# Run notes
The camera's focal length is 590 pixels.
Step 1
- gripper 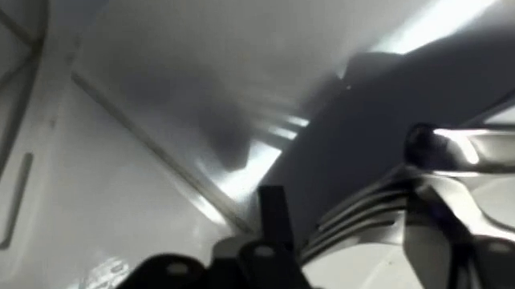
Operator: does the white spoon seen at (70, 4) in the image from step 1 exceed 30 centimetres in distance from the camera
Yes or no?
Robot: no
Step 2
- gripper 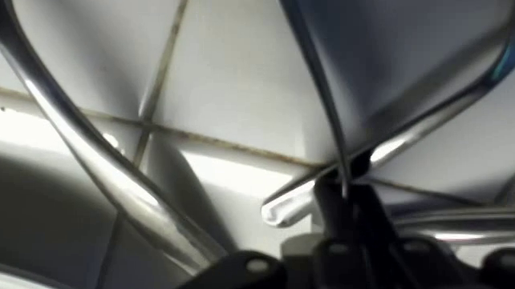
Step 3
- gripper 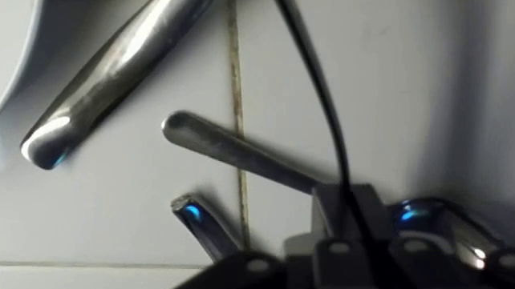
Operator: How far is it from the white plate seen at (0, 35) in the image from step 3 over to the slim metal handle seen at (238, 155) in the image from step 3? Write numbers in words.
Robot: eight centimetres
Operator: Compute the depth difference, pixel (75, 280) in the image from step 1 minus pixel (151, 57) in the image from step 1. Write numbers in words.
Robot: three centimetres
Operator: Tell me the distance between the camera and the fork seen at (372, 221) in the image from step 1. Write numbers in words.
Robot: eighteen centimetres
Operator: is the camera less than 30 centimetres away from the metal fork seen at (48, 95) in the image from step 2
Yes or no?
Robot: yes
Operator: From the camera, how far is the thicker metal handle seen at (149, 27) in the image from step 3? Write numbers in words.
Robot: eighteen centimetres
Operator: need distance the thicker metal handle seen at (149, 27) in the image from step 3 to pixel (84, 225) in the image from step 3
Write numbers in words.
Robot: nine centimetres
